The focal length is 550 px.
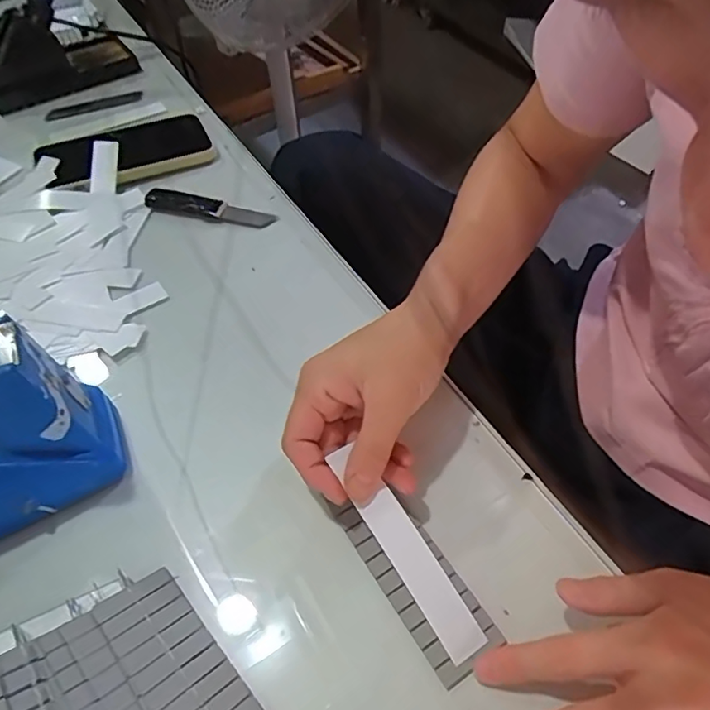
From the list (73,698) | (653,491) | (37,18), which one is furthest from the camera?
(37,18)

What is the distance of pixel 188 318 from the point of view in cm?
43.3

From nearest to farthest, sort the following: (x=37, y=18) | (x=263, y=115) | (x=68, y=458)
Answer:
(x=68, y=458) → (x=37, y=18) → (x=263, y=115)

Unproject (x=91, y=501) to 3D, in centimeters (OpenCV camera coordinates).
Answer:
(-15.7, 8.8, 33.0)

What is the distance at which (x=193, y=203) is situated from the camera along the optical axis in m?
0.50

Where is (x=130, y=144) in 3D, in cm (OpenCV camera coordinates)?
(-21.2, -19.8, 54.2)

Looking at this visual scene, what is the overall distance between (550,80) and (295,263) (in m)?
0.24

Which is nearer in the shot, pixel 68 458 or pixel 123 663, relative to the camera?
pixel 123 663

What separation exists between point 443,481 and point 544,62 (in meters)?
0.27

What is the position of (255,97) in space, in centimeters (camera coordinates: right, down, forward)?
(-23.6, -61.2, 135.8)

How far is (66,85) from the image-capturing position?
25.51 inches

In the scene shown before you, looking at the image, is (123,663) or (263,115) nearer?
(123,663)

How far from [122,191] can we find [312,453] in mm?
360

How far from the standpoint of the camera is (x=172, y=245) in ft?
1.57

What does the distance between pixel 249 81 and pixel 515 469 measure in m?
1.28

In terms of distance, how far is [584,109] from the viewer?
338 mm

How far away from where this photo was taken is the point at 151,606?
0.28 meters

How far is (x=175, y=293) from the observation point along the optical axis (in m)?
0.44

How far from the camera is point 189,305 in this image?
0.44 metres

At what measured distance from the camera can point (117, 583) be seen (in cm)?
29.5

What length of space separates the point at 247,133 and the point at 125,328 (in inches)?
41.65

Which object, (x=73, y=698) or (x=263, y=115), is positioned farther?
(x=263, y=115)

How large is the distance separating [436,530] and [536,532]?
0.06 meters
